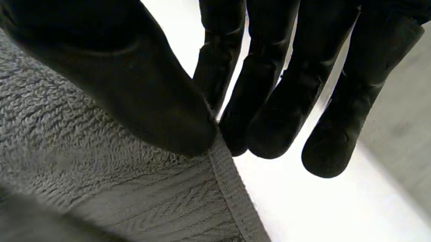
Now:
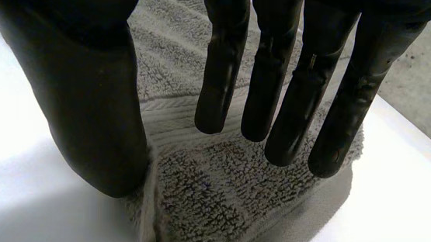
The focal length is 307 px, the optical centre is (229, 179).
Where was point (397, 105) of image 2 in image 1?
[388, 169]
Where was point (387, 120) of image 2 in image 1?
[371, 185]
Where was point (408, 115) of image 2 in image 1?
[396, 179]
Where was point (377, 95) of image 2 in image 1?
[370, 157]
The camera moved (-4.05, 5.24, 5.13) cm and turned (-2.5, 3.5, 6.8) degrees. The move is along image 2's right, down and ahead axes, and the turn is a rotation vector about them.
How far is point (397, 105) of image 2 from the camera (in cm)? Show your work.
In image 1: (388, 169)
Lens distortion: small
With the camera's turn undone = (388, 169) rotated by (2.5, -3.5, -6.8) degrees = (362, 139)
Shift in x = 362 - 397 = -35 px
Pixels from centre = 362 - 229 = 133 px
Depth = (focal length * move right - pixels from centre * move ahead) / shift = (307 * (-4.05) - 133 * 5.13) / (-35) = (-1243.35 - 682.29) / (-35) = -1925.64 / (-35) = 55.0 cm
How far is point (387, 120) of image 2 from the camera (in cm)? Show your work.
In image 1: (371, 185)
Lens distortion: small
With the camera's turn undone = (371, 185) rotated by (2.5, -3.5, -6.8) degrees = (348, 156)
Shift in x = 348 - 387 = -39 px
Pixels from centre = 348 - 229 = 119 px
Depth = (focal length * move right - pixels from centre * move ahead) / shift = (307 * (-4.05) - 119 * 5.13) / (-39) = (-1243.35 - 610.47) / (-39) = -1853.82 / (-39) = 47.5 cm
